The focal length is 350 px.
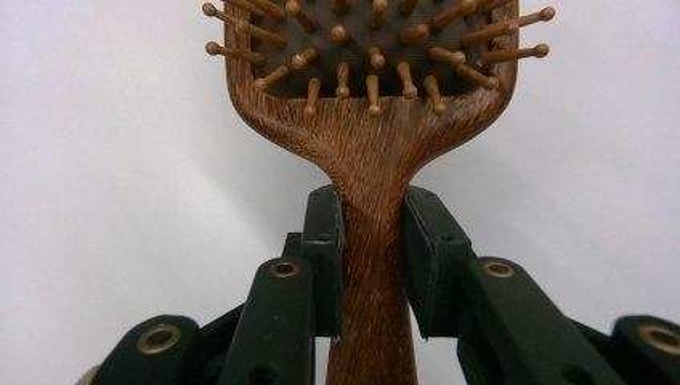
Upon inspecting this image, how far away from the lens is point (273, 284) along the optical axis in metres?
0.06

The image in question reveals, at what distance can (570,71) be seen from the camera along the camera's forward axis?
200 millimetres

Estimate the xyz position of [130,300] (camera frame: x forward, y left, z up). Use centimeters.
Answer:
(15.3, 9.2, -4.8)

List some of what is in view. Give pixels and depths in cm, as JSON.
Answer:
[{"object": "brush handle", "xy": [372, 185], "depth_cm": 8.1}]

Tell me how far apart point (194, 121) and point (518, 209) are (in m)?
0.17

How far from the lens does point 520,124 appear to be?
188mm

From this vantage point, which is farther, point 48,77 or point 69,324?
point 48,77

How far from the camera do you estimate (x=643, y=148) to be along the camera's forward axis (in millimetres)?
184

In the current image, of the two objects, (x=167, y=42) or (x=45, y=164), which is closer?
(x=45, y=164)

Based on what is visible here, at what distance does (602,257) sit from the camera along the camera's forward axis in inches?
6.48

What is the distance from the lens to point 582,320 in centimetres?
15.5

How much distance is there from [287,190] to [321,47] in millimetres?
101

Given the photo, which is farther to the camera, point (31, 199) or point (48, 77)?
point (48, 77)

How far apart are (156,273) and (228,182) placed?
5.3 centimetres

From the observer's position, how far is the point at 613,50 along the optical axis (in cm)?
20.6

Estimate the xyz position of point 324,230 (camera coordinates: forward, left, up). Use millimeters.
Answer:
(73, 3, -8)

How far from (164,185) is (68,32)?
0.12 meters

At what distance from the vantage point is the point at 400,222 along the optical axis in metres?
0.09
